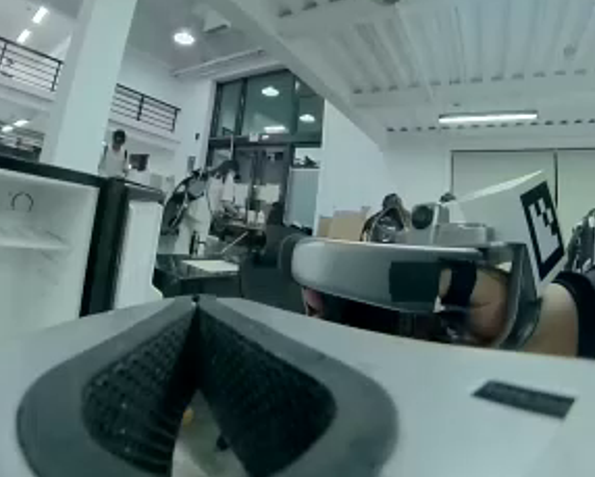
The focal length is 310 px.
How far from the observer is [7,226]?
50.6cm

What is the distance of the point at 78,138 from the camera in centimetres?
112.1

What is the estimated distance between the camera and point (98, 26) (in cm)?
105.4

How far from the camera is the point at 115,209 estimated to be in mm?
510

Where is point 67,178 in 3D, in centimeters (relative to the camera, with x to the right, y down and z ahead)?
(-39.9, -8.9, 44.8)

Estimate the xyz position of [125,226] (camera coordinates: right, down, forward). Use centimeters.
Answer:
(-31.8, -1.1, 53.9)

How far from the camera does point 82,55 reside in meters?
1.023

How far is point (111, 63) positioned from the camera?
1.165 m

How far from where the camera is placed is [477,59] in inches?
128.64

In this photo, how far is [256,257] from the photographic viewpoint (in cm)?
150.6

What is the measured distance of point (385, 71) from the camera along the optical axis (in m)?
3.777
